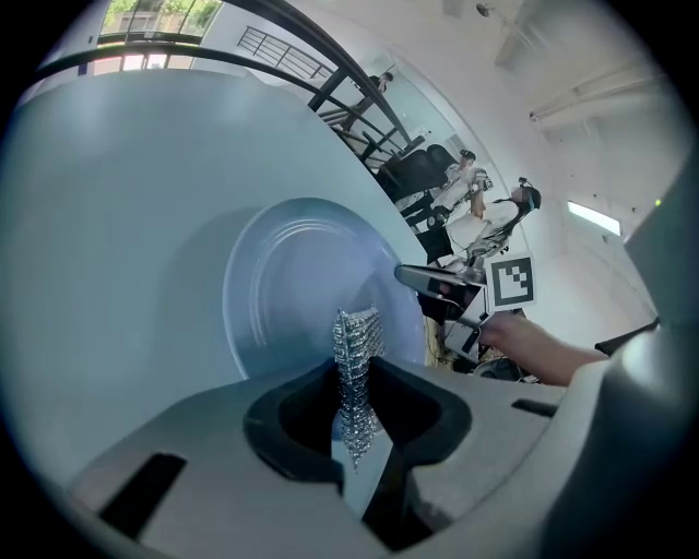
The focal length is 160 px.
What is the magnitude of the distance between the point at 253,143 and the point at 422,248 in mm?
576

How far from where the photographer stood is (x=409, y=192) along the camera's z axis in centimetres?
111.3

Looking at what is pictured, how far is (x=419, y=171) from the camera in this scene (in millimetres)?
1118

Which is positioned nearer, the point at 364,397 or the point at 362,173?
the point at 364,397

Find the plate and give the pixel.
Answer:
[285, 296]

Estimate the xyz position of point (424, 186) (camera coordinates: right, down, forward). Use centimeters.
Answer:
(54.8, -67.9, 107.5)

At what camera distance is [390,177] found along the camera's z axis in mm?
975

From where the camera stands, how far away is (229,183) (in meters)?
0.154

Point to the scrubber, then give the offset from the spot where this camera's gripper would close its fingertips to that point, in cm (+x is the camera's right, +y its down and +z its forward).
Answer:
(357, 348), offset (-0.4, -1.3, -2.0)

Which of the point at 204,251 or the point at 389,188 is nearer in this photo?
the point at 204,251

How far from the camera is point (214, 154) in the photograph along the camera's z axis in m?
0.147

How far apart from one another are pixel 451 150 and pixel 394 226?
5264mm

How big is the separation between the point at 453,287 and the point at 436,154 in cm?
147.5

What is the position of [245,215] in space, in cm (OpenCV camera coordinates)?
(-11.5, -6.8, 15.8)

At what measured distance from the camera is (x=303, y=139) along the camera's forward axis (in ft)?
1.002

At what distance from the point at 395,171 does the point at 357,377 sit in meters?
1.523

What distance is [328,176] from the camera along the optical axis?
12.34 inches

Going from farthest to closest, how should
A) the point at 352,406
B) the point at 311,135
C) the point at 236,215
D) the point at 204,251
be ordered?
1. the point at 311,135
2. the point at 236,215
3. the point at 204,251
4. the point at 352,406

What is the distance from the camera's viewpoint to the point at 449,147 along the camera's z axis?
3481 mm
